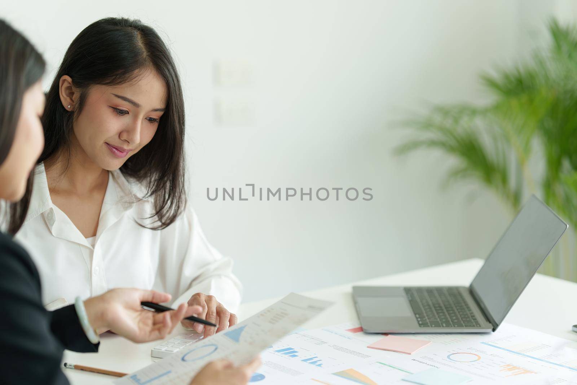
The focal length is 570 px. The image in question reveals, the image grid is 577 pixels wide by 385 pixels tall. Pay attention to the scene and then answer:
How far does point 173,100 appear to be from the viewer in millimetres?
1386

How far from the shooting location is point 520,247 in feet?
4.37

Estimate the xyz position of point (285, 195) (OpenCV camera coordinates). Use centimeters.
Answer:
(-1, 1, 273)

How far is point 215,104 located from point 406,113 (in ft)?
3.56

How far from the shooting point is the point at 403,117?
3006 millimetres

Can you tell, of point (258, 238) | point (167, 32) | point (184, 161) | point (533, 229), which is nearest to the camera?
point (533, 229)

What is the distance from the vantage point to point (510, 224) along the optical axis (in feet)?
4.78

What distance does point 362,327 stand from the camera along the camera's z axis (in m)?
1.24

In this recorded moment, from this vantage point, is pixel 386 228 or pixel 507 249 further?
pixel 386 228

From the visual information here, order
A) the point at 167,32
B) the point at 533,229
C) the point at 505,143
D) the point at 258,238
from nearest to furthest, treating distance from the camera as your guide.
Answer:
the point at 533,229 → the point at 167,32 → the point at 258,238 → the point at 505,143

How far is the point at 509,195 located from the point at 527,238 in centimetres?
169

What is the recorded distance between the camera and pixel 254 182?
2637mm

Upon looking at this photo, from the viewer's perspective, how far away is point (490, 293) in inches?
53.7

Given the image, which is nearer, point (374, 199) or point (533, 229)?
point (533, 229)

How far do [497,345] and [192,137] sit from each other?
160 cm

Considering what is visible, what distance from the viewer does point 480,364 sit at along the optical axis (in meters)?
1.08

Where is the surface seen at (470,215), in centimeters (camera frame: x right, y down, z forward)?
(105, 13, 332)

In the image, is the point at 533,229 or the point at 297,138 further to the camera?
the point at 297,138

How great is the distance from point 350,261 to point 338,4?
4.22 feet

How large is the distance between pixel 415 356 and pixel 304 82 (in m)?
1.78

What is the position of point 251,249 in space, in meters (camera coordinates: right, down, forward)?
(-0.17, 0.27, 2.69)

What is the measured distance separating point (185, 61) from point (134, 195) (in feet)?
3.26

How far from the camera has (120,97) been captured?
50.6 inches
